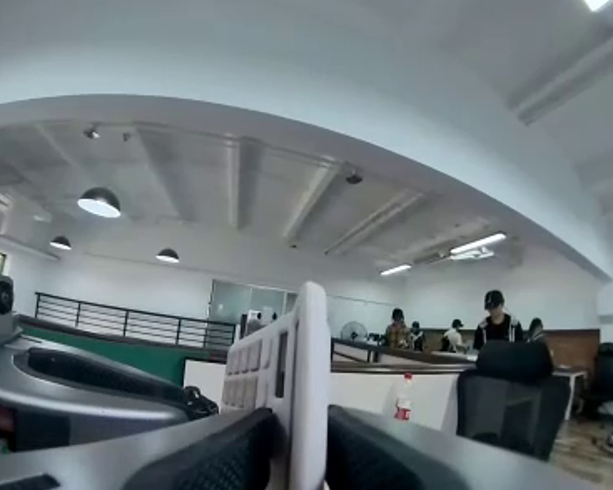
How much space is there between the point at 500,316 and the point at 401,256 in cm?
410.4

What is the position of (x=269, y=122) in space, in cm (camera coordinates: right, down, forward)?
(-18.5, -63.6, 127.1)

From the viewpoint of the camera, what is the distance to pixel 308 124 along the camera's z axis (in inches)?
49.86

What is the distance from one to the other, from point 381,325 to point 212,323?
4.49m

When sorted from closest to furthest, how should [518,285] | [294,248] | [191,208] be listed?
1. [518,285]
2. [191,208]
3. [294,248]

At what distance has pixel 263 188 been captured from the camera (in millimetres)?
4702

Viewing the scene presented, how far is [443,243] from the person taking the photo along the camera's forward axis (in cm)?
496.7

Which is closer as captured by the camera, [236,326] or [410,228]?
[410,228]

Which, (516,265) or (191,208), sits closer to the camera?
(516,265)

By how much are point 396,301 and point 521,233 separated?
4991 millimetres

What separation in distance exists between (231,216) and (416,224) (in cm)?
401.1

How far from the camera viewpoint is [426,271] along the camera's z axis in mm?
6017

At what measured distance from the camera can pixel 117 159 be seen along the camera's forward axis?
3.73 meters

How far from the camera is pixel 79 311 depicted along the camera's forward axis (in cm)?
498.0

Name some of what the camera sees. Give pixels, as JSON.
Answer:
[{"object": "calculator", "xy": [301, 415]}]

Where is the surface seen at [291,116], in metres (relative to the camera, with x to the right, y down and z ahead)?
(-0.073, -0.659, 1.252)

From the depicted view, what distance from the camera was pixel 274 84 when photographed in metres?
1.30

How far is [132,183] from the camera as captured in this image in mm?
4414
